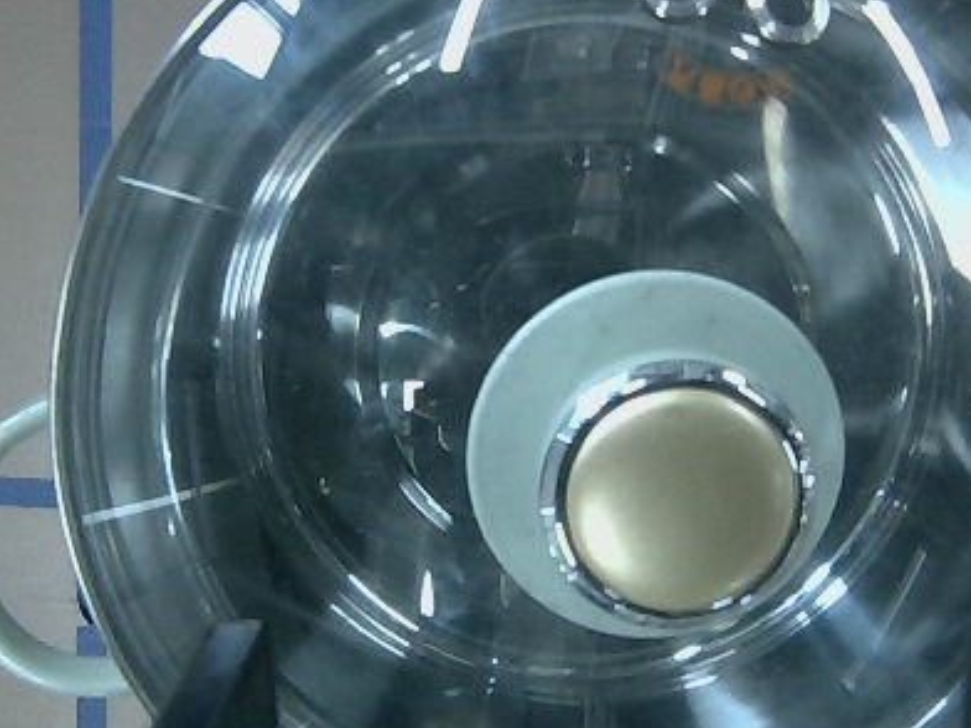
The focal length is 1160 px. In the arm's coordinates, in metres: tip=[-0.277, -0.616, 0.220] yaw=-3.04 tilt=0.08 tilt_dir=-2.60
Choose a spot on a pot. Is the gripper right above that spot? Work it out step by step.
Pot: at (630, 293)
Going straight down, the gripper lands at: (594, 581)
Gap right in the picture ≈ 0.010 m
Gap up in the picture ≈ 0.044 m
Picture right, in the arm's axes = (cos(yaw), sin(yaw)) = (cos(-3.04), sin(-3.04)) = (-0.995, -0.101)
Picture up, in the arm's axes = (-sin(yaw), cos(yaw)) = (0.101, -0.995)
Move = gap right * picture right + gap up * picture up = 0.010 * (-0.995, -0.101) + 0.044 * (0.101, -0.995) = (-0.006, -0.045) m
New position = tip + move = (-0.277, -0.616) + (-0.006, -0.045) = (-0.283, -0.661) m
Length of the move = sqrt((-0.006)^2 + (-0.045)^2) = 0.045 m
Lined up (within 0.02 m)? 0.045 >= 0.02, so no
